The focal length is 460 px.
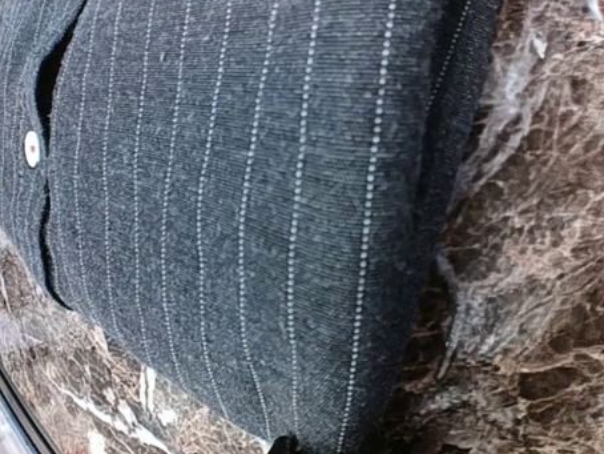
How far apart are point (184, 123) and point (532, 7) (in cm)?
6.7

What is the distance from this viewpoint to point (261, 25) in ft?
0.217

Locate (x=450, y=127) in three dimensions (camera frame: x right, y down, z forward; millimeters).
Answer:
(25, -17, 73)

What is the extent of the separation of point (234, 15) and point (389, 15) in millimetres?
29

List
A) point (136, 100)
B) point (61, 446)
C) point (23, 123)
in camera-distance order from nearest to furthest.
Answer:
1. point (136, 100)
2. point (23, 123)
3. point (61, 446)

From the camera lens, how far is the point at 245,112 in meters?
0.071

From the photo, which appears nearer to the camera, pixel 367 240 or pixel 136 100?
pixel 367 240

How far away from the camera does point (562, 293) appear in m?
0.070

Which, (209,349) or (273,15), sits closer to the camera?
(273,15)

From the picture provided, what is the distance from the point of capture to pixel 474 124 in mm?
77

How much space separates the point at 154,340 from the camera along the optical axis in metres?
0.104

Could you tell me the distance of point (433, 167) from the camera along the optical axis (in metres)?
0.074

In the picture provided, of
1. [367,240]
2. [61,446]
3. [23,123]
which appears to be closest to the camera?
[367,240]

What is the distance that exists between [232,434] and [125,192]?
0.080 m

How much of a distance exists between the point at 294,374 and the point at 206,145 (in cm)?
4.3

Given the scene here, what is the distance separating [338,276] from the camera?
0.218ft

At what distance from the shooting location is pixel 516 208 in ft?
0.243

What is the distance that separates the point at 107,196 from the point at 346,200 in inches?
2.49

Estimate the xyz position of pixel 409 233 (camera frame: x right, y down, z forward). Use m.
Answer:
(0.016, 0.001, 0.065)

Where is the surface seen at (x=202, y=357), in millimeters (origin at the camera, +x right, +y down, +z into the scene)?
(-22, 28, 94)

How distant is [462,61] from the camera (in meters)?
0.068

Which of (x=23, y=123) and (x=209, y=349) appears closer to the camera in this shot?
(x=209, y=349)
